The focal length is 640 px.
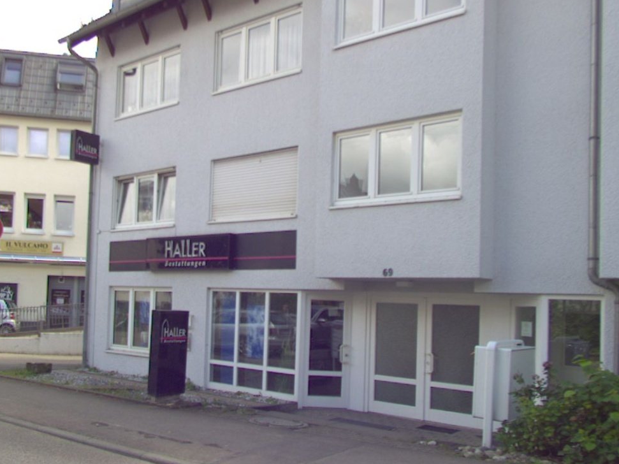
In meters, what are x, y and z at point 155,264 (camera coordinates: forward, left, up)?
(13.67, 3.39, -0.69)

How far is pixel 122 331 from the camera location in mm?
15197

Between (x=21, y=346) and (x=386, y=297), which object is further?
(x=21, y=346)

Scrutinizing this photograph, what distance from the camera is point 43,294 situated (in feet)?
85.0

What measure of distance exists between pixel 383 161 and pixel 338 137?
1703mm

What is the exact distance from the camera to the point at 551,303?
9.13 meters

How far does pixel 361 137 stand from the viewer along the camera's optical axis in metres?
11.5

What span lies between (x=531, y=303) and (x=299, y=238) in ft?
13.1

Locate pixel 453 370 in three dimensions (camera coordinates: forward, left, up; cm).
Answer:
(1055, -230, -219)

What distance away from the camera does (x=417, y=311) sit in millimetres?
10977

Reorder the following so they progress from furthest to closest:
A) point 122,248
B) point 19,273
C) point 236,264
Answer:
point 19,273 > point 122,248 > point 236,264

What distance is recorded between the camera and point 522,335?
998 centimetres

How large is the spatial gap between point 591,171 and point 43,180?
23.1 m

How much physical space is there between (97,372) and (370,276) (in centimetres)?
762

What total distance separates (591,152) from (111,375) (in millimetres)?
10455

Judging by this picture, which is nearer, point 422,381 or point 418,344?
point 418,344

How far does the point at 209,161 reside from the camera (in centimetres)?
1306

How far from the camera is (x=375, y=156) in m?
10.3

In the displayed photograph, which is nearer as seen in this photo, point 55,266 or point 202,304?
point 202,304

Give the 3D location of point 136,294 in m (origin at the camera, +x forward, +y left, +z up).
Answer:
(14.24, 3.99, -1.40)

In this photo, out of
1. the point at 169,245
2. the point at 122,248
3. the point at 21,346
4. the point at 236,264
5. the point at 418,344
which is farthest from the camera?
the point at 21,346

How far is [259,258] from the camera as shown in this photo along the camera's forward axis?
12.0 metres

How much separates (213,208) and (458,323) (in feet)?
17.4
